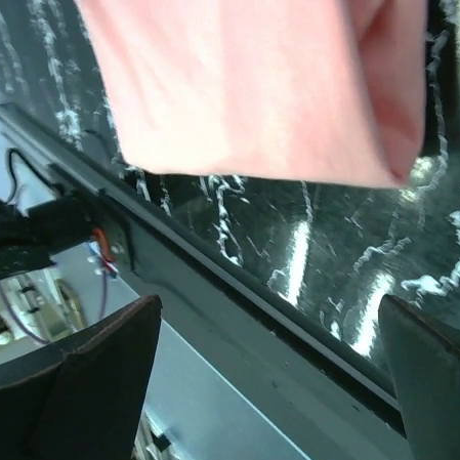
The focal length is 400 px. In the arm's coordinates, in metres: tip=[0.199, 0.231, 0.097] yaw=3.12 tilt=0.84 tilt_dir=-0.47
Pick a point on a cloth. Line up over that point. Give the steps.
Cloth: at (275, 89)
Spot straight below the gripper: (393, 224)
Gap right in the picture ≈ -0.036 m
Gap up in the picture ≈ 0.065 m
Picture right, in the arm's axes = (cos(yaw), sin(yaw)) = (cos(3.12), sin(3.12)) = (-1.000, 0.022)
Picture up, in the arm's axes = (-sin(yaw), cos(yaw)) = (-0.022, -1.000)
Move = gap right · picture right + gap up · picture up = -0.036 · (-1.000, 0.022) + 0.065 · (-0.022, -1.000) = (0.035, -0.066) m
Target = tip + move = (0.199, 0.231) + (0.035, -0.066) = (0.234, 0.165) m
Distance to move = √(0.035² + (-0.066)²) = 0.075 m
Already lined up (within 0.02 m)? 0.075 ≥ 0.02, so no
